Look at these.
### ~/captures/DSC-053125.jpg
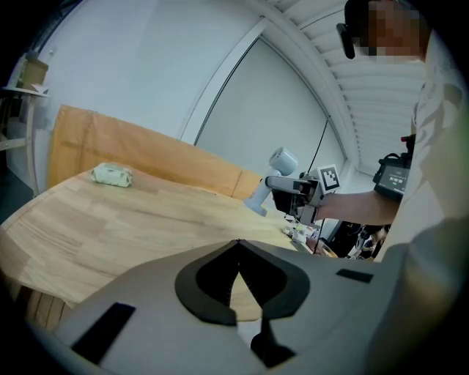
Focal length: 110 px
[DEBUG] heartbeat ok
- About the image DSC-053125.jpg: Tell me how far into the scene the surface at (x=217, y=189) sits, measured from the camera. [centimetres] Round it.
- It's 89 centimeters away.
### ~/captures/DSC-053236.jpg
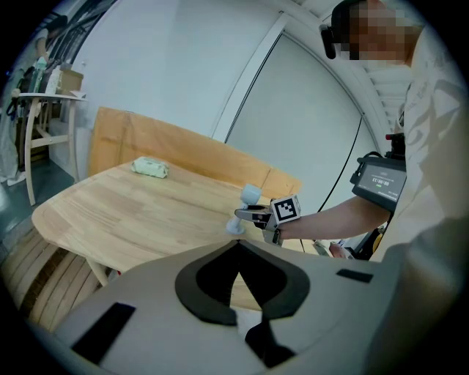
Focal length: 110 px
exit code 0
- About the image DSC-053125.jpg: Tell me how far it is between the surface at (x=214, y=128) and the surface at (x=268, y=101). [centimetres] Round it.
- Looks like 72 centimeters.
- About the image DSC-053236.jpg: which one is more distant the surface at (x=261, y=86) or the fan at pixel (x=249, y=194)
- The surface at (x=261, y=86), it's more distant.
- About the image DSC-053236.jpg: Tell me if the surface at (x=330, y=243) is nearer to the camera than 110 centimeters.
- Yes.
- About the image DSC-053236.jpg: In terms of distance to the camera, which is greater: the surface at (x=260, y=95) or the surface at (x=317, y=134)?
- The surface at (x=317, y=134) is more distant.
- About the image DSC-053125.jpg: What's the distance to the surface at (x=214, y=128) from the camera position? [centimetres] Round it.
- It's roughly 97 centimeters from the lens.
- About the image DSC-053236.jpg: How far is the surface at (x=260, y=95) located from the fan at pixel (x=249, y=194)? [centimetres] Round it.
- My estimate is 111 centimeters.
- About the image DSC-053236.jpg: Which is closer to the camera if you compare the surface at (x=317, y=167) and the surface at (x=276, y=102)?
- The surface at (x=276, y=102) is in front.
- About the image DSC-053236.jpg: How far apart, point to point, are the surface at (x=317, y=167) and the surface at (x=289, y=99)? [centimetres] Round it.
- Approximately 93 centimeters.
